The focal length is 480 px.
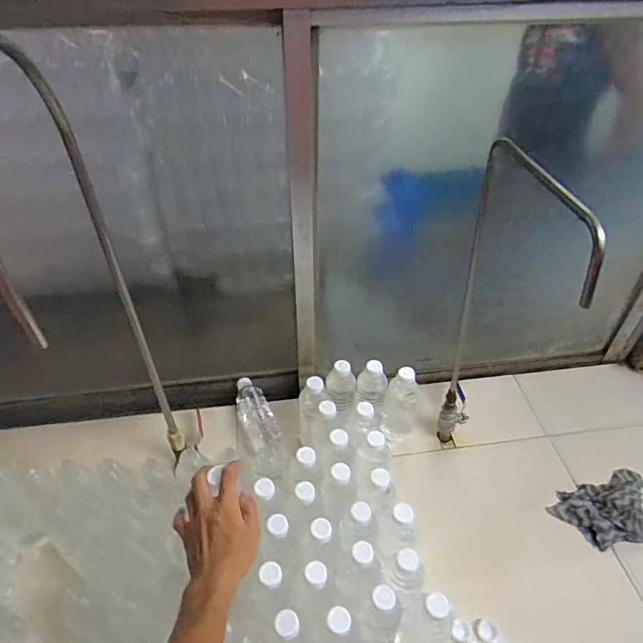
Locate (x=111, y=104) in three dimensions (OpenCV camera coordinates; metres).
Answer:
(-0.847, -0.872, 1.937)

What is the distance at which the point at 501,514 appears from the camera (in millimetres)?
836

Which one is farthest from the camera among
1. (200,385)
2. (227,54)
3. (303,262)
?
(227,54)

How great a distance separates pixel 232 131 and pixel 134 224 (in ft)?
1.985

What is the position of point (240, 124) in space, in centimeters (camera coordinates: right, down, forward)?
(-34.4, -84.1, 205.2)

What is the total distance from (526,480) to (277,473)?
0.450m

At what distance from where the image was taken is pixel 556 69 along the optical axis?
173.8 centimetres

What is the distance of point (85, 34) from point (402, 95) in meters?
1.256

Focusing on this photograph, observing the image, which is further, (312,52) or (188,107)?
(188,107)

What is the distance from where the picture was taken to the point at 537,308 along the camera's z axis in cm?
102.2

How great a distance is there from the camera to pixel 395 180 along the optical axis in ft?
7.356

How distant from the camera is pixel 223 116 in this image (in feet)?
6.670

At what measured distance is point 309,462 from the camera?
2.260 ft

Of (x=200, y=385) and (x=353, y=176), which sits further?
(x=353, y=176)

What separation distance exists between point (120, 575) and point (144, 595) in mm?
41

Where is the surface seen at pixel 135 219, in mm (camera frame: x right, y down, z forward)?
(-834, -459, 2159)

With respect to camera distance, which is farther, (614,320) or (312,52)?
(614,320)

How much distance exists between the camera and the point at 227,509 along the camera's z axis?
0.567 m

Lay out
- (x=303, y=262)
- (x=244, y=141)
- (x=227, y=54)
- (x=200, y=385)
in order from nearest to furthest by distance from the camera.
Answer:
(x=303, y=262) → (x=200, y=385) → (x=227, y=54) → (x=244, y=141)

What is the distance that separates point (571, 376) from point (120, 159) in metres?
1.894

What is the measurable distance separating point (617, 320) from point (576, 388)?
6.72 inches

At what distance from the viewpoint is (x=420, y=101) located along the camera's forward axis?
2.055 meters

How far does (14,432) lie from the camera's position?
3.090ft
